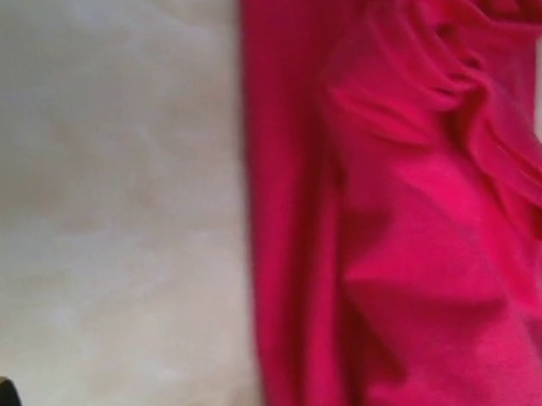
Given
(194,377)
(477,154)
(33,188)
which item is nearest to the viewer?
(33,188)

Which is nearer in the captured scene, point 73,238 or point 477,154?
point 73,238

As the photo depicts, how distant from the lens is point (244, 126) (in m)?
0.18

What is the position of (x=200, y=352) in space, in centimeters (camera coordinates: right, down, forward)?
(-2.0, 4.1, 16.2)

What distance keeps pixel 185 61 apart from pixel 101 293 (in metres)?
0.07

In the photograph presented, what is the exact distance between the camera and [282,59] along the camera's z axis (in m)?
0.17

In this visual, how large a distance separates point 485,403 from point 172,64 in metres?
0.13

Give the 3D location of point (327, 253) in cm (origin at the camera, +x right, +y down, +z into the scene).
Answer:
(1.6, 1.4, 16.7)

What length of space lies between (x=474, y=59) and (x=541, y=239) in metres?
0.10

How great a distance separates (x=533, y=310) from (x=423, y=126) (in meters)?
0.11

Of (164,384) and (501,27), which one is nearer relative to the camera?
(164,384)

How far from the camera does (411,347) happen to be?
0.16m

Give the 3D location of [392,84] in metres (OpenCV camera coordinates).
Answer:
(0.032, -0.031, 0.153)

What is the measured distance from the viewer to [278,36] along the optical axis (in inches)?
6.92

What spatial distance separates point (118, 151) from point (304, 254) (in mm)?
60

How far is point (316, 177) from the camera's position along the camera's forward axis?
17.2 centimetres

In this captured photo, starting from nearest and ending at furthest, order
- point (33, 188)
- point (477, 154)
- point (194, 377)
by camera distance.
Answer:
point (33, 188), point (194, 377), point (477, 154)

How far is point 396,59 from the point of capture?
148 millimetres

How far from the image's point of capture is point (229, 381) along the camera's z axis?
0.546ft

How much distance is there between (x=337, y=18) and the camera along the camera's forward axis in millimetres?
181

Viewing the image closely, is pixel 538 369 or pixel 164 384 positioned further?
pixel 538 369

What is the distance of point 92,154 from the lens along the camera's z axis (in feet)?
0.49

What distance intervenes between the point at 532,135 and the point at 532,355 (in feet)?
0.24
